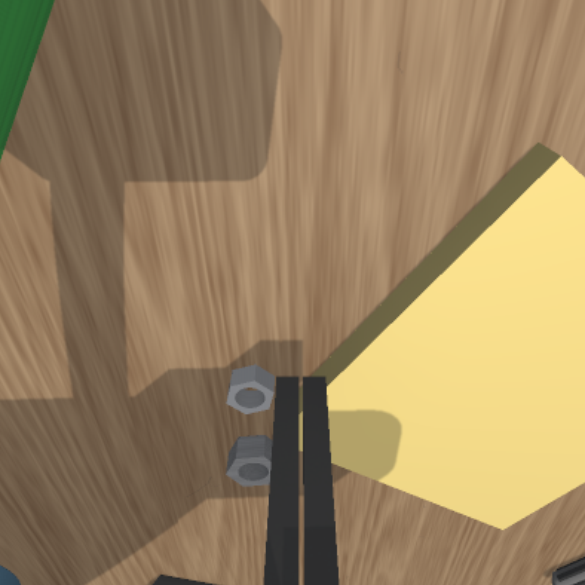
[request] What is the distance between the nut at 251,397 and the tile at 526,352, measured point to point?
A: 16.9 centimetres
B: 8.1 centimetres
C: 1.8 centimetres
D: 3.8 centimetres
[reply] B
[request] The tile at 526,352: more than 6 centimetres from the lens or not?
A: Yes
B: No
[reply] A
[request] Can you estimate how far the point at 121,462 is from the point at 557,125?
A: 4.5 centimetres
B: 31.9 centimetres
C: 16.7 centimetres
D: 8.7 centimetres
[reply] C
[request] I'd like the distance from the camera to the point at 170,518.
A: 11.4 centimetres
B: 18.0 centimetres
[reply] B
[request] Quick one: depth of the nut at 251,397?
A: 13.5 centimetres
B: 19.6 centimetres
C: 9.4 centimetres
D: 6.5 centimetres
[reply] A
